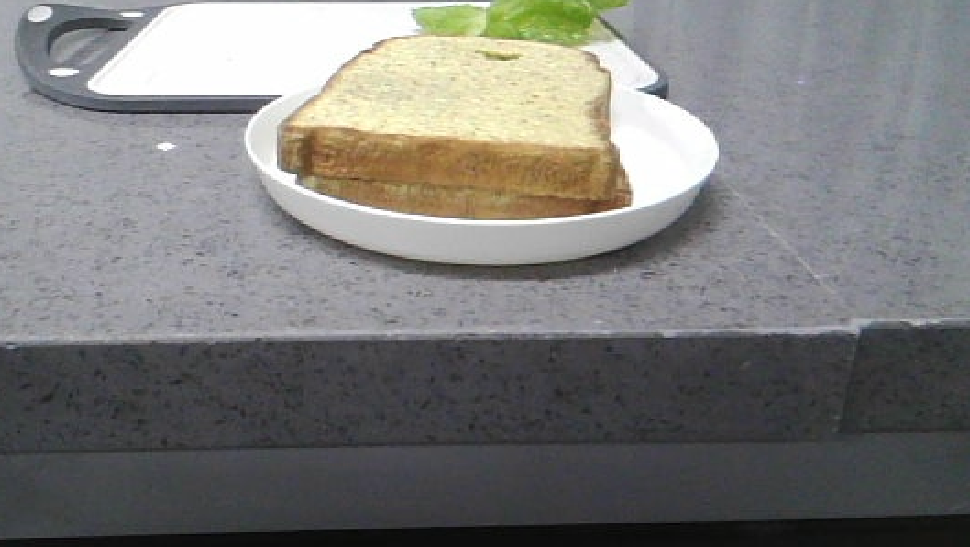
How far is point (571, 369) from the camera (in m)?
0.266
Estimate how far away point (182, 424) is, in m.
0.270
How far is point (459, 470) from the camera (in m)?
0.306
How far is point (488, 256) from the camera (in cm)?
28.5
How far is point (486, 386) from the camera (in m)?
0.267
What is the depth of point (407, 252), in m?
0.291
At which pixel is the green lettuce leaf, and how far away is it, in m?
(560, 10), 0.542 m
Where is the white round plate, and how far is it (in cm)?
(661, 145), 38.3 cm
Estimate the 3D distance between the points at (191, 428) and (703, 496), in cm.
17.6
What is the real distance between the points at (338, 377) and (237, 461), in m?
0.061
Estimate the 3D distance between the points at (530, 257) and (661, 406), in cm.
5.9
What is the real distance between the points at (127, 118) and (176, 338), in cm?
21.3
